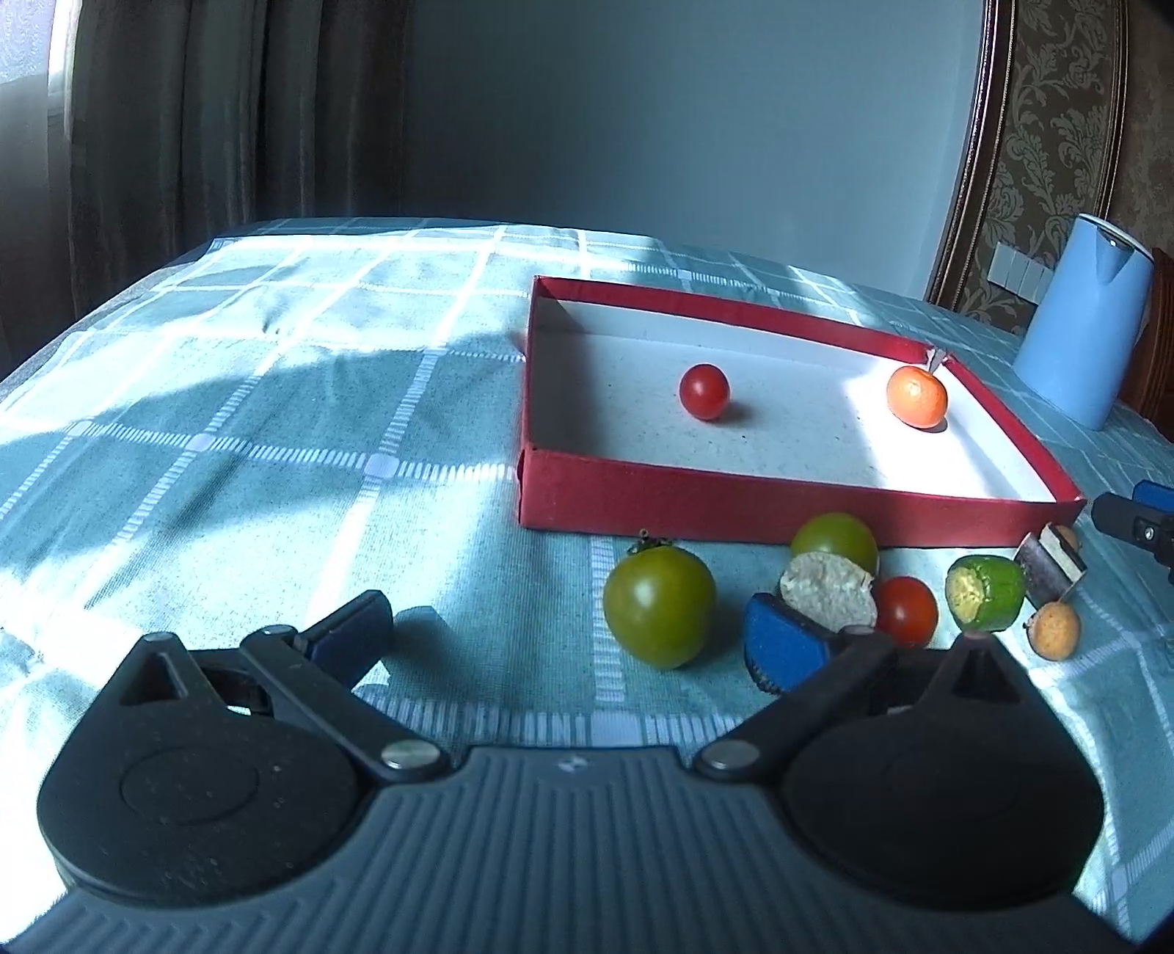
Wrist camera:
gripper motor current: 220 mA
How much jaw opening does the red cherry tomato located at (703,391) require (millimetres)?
27 mm

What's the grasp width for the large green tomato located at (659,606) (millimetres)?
33 mm

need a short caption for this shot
Gripper facing tomatoes and a red box

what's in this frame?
A gripper is over a blue checked tablecloth with green and red tomatoes and cut vegetable pieces in front of a shallow red box holding a small red fruit and an orange one, with a blue jug off to the right.

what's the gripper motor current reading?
The gripper motor current reads 220 mA.

